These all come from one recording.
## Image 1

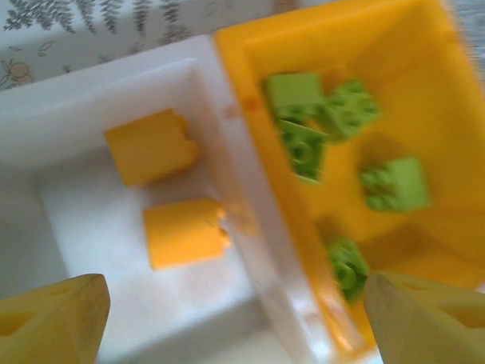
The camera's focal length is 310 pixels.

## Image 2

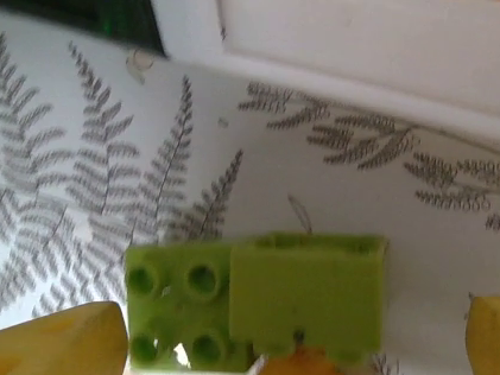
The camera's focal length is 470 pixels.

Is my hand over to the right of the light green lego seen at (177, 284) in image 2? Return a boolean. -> true
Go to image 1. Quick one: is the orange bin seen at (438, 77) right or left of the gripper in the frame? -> right
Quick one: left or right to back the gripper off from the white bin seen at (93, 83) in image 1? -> right
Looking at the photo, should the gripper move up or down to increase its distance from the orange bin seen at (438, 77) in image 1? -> down
